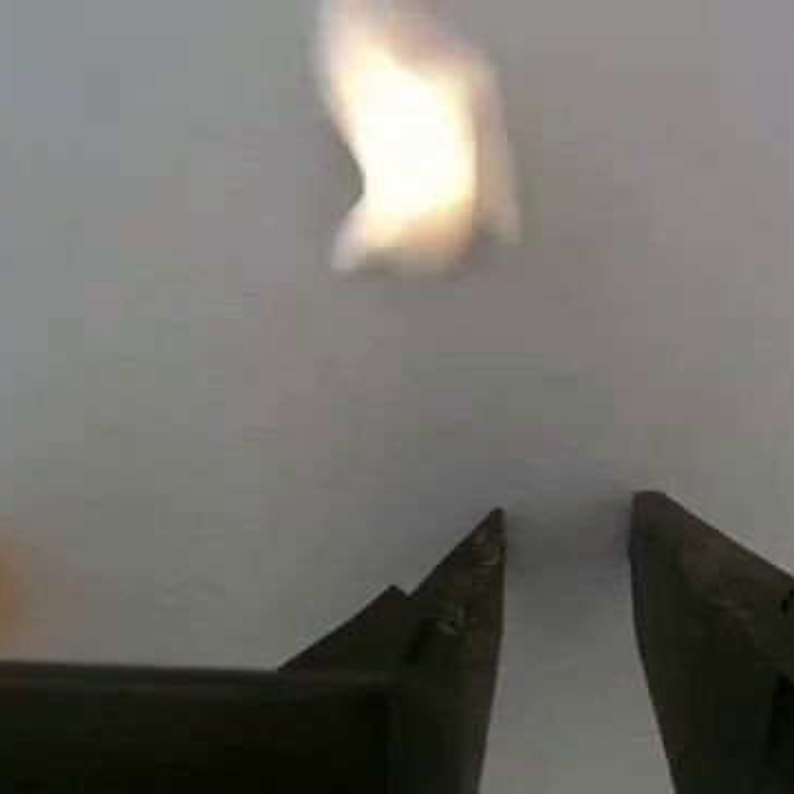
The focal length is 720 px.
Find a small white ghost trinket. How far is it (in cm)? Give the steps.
Pixel: (406, 76)
Edge pixels: (347, 141), (501, 127)
Apparent span = √((501 − 347)² + (141 − 127)²) = 155 px
Physical span ≈ 2.3 cm
Distance from the camera = focal length × physical span / apparent span = 720 × 2.3 / 155 = 10.7 cm
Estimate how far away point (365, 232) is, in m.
0.106
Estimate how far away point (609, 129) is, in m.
0.110
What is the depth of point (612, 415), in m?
0.111
